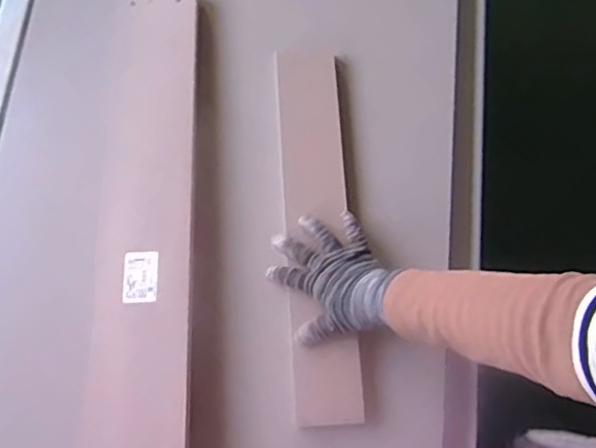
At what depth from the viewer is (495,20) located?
128.4cm

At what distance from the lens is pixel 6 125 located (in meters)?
0.795

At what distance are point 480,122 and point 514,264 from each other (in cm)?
107.5

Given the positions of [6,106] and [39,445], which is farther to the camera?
[6,106]

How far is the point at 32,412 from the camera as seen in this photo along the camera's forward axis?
27.42 inches

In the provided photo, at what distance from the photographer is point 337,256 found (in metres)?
0.684

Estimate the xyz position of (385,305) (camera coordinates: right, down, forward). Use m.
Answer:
(0.087, 0.081, 0.586)

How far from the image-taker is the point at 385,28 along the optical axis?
51.48 inches

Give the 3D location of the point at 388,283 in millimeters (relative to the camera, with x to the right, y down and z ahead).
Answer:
(93, 60, 601)

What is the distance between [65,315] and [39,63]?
1.173ft

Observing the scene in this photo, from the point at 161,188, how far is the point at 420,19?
0.741m

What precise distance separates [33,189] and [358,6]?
32.93 inches

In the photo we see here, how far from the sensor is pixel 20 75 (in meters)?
0.815

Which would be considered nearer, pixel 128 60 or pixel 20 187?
pixel 20 187

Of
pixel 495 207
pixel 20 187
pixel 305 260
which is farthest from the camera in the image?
pixel 495 207

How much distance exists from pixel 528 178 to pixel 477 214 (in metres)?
1.010

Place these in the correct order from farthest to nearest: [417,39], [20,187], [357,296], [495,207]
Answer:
[495,207]
[417,39]
[20,187]
[357,296]

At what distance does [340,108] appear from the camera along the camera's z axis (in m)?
0.770

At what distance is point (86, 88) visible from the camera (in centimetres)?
85.0

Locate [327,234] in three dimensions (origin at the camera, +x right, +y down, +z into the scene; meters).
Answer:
(0.035, 0.013, 0.702)

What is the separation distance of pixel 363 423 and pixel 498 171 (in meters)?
1.202

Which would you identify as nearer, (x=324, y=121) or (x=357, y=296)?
(x=357, y=296)

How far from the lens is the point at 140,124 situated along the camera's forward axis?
86.8 centimetres
